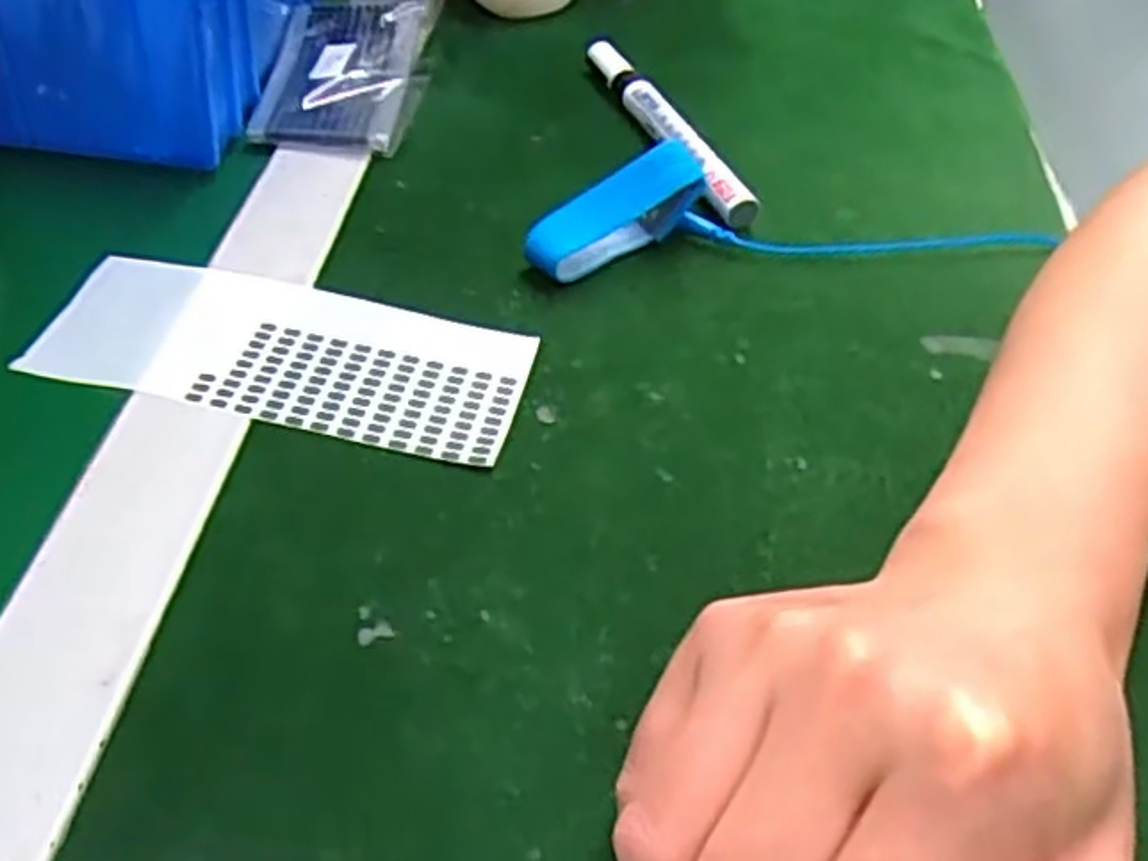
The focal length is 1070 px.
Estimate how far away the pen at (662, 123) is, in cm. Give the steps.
Edge pixels: (592, 41), (752, 223)
Physical span across the line of sight ≈ 10.7 cm
Apparent span = √((752 - 592)² + (223 - 41)²) = 242 px
Distance = focal length × physical span / apparent span = 1070 × 10.7 / 242 = 47.3 cm
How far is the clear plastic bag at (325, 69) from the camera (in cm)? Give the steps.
Edge pixels: (265, 84), (425, 83)
Physical span across the line of sight ≈ 7.2 cm
Apparent span = √((425 - 265)² + (84 - 83)²) = 160 px
Distance = focal length × physical span / apparent span = 1070 × 7.2 / 160 = 48.1 cm
